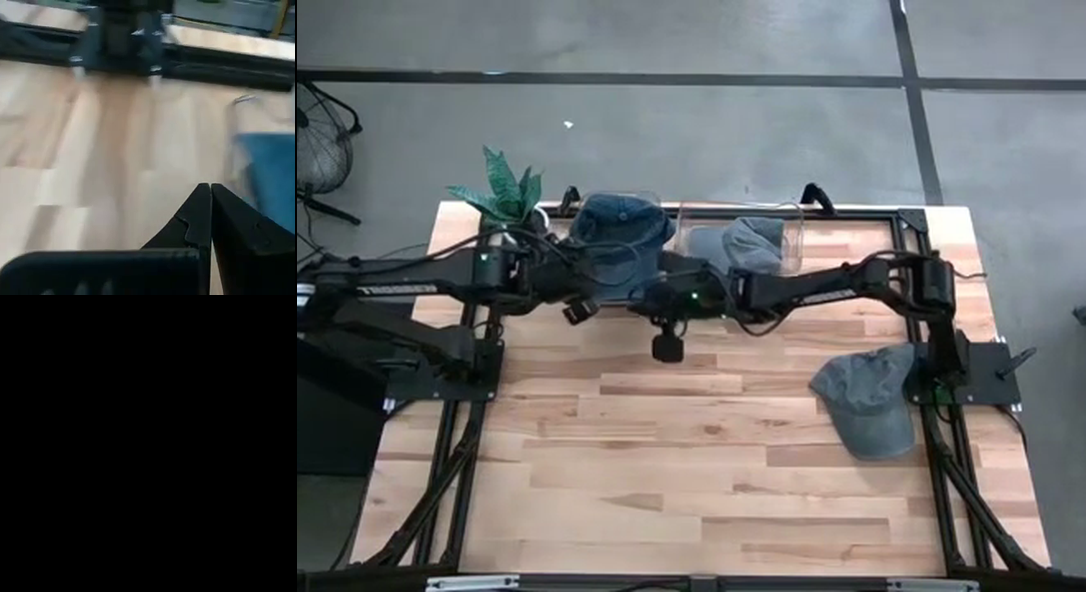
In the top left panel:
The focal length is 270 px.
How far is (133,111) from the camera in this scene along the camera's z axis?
0.35 m

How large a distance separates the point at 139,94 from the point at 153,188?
0.15 metres

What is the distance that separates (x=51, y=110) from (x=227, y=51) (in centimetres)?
28.9

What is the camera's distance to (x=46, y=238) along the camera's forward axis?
23.8cm

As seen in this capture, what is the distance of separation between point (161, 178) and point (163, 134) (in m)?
0.07

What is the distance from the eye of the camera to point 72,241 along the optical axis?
0.24 metres

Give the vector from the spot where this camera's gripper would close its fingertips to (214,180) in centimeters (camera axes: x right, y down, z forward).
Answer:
(4.7, 1.7, 17.6)

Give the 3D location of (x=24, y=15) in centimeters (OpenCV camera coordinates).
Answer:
(-21.5, -23.4, 50.5)

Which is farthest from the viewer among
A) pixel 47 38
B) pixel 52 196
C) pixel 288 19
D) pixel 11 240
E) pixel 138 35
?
pixel 288 19

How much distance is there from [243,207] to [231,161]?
9.23 inches

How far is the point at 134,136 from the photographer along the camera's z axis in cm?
32.2

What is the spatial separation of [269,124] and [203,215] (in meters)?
0.32

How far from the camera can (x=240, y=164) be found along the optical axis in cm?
29.9

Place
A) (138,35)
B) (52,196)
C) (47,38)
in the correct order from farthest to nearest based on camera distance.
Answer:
(47,38), (138,35), (52,196)

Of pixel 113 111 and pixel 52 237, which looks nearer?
pixel 52 237

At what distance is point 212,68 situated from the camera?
40.9cm

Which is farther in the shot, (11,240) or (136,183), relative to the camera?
(136,183)

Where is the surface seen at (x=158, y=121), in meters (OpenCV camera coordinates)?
(0.015, -0.033, 0.342)

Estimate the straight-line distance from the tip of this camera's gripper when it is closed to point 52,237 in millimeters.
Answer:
180

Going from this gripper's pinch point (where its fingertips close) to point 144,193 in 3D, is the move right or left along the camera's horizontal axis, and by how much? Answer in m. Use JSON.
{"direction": "left", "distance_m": 0.029}

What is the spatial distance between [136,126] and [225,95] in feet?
0.49

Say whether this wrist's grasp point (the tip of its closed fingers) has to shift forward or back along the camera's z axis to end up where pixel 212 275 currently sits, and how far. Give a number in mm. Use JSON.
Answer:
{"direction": "forward", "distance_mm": 111}

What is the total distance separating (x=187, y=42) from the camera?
0.49 meters

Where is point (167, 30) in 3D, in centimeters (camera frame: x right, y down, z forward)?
(3.9, -22.2, 50.1)

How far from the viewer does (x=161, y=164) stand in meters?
0.29

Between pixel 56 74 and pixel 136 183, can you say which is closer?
pixel 136 183

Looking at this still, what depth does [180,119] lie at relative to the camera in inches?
13.62
